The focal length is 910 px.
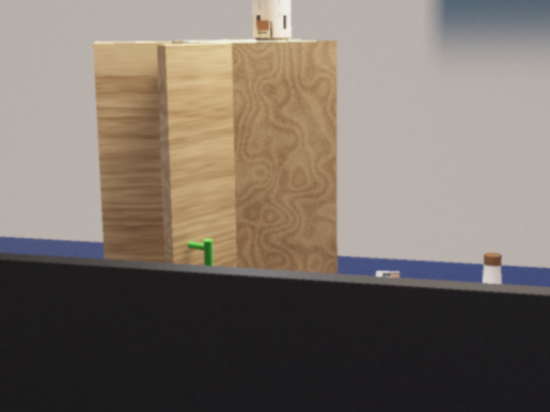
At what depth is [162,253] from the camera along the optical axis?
4.608 ft

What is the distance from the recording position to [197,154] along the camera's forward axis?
109.1cm

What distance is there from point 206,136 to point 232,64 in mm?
102

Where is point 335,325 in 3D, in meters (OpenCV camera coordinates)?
(0.043, 0.083, 0.635)

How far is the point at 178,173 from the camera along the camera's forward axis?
1070 mm

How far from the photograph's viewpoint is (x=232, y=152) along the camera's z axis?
3.750 ft

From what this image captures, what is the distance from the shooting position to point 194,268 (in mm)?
669

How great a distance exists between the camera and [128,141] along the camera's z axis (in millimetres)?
1370

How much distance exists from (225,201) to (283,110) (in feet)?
0.462

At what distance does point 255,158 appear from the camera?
116.7 cm

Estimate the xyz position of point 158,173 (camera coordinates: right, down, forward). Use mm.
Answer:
(-177, -50, 1381)

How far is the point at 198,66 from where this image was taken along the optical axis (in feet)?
3.532

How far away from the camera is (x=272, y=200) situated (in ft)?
3.891

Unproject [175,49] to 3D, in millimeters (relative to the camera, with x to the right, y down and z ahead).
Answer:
(-114, -180, 1044)
